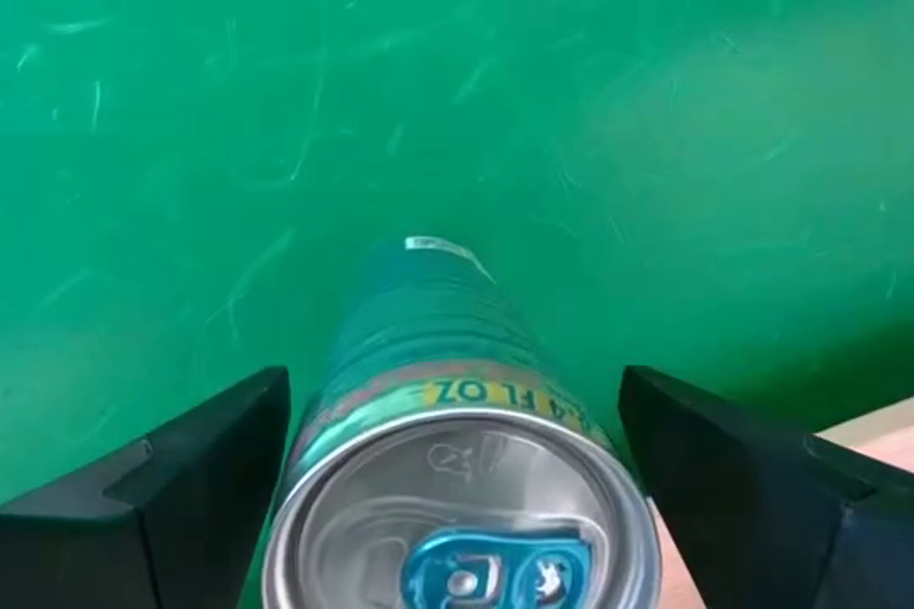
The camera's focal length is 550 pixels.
[request] Under 5.2 centimetres from my fingertips to the slim blue-and-silver can @ (454,362)? (yes/no)
[reply] yes
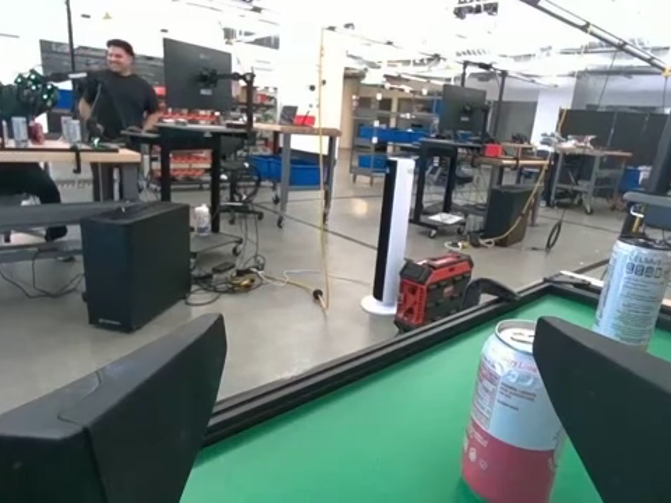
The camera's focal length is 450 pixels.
[request] Under 9 centimetres from my fingertips to the pink can? (yes/no)
[reply] no
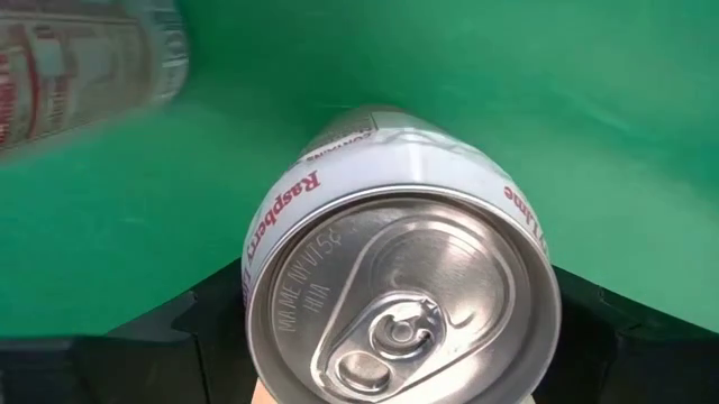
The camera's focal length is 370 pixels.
[request] Under 2 centimetres from my fingertips to the white raspberry-lime can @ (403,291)? (yes/no)
[reply] no
